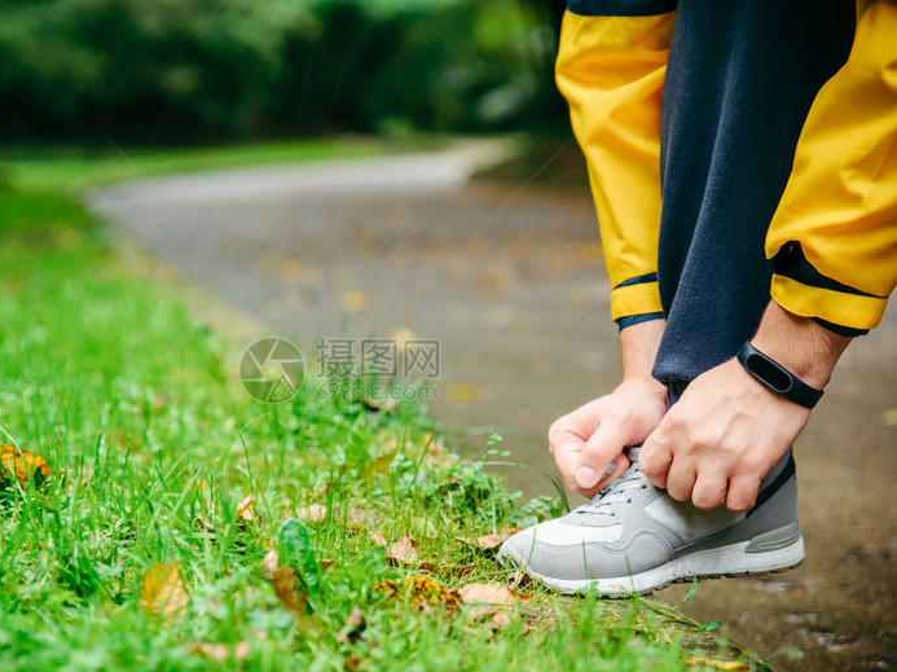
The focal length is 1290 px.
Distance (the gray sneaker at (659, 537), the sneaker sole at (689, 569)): 0.06 m
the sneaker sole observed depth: 1.23 m
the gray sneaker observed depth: 1.21 m
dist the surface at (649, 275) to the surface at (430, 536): 0.35 m
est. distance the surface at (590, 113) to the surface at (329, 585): 0.58 m
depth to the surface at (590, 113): 1.35 m
